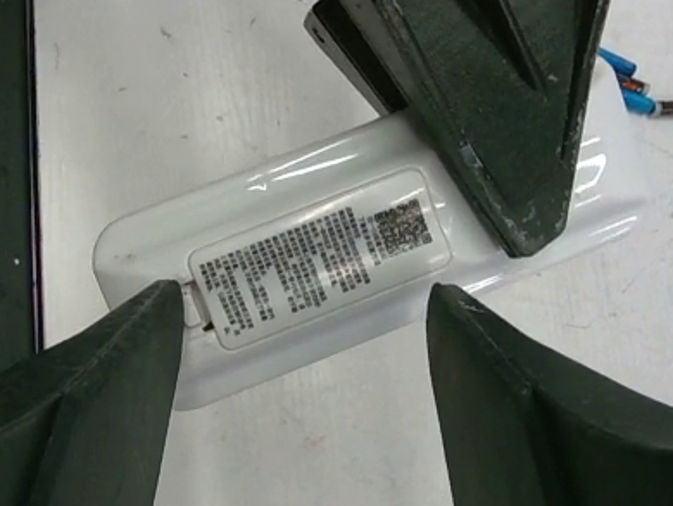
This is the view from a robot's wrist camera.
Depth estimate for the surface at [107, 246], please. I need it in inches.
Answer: 5.8 in
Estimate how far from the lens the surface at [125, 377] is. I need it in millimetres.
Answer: 103 mm
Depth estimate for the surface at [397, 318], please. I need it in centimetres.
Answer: 15.8 cm
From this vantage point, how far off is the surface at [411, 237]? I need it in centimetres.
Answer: 15.1 cm
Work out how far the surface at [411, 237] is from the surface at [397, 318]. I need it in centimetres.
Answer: 2.0 cm
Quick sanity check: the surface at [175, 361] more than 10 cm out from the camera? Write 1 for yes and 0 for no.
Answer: 1
